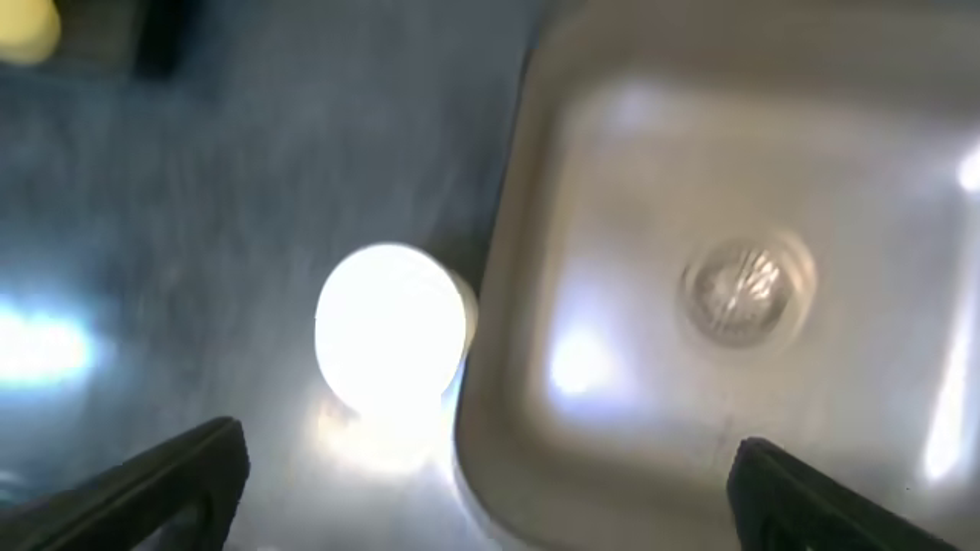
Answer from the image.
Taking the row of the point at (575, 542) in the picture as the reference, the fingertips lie above it.
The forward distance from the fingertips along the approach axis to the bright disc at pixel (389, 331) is 12.2 cm.
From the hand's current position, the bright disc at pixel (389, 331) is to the left.
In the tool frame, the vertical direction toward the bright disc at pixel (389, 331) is down.
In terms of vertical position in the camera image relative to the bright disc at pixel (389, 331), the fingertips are further down.
